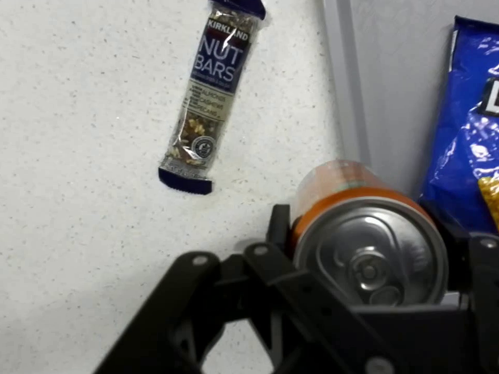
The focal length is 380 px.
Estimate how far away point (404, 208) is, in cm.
13.6
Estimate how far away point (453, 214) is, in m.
0.257
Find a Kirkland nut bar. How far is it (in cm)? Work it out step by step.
Position in the image: (212, 98)
Edges: (187, 85), (234, 99)
Apparent size = sqrt((234 - 187)^2 + (99 - 85)^2) = 49 px
Real size ≈ 3.6 cm
Distance = focal length * real size / apparent size = 380 * 3.6 / 49 = 27.9 cm
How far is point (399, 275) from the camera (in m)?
0.139
